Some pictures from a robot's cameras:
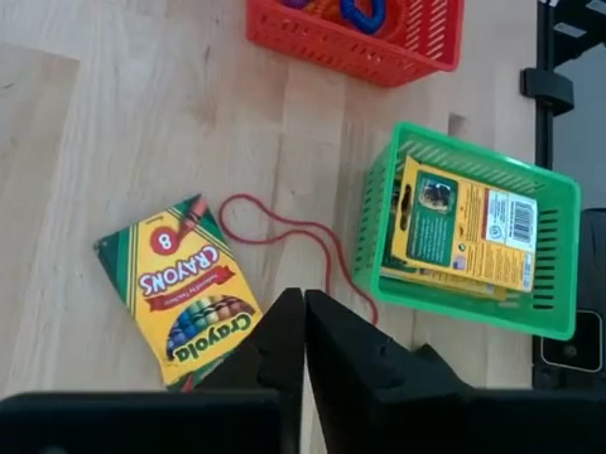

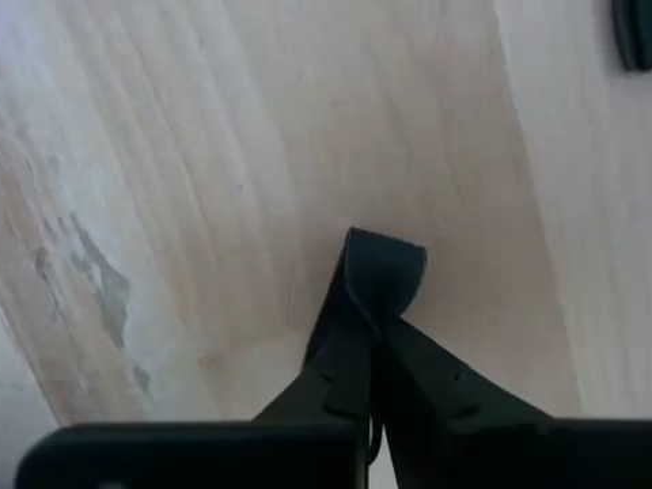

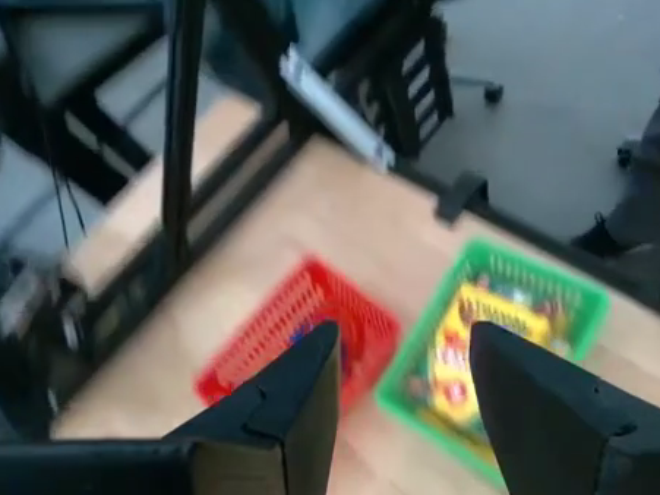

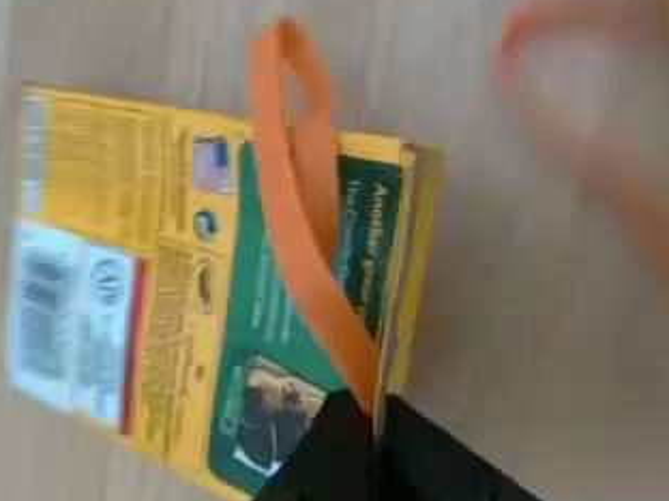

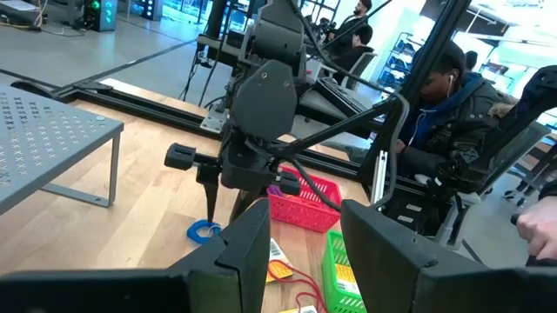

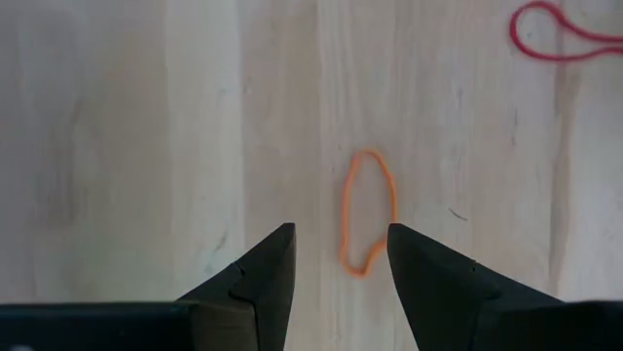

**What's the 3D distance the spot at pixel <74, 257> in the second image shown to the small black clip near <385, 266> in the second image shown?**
78 mm

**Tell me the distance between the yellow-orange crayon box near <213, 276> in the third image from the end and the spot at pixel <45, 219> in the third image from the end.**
52 mm

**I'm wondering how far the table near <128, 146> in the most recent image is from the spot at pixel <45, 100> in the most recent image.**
61 mm

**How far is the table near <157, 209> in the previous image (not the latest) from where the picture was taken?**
431 mm

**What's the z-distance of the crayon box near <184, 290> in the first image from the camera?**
241 mm

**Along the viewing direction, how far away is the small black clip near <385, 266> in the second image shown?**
100 mm

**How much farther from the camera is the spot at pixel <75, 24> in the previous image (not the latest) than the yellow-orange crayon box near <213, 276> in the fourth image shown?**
3554 mm

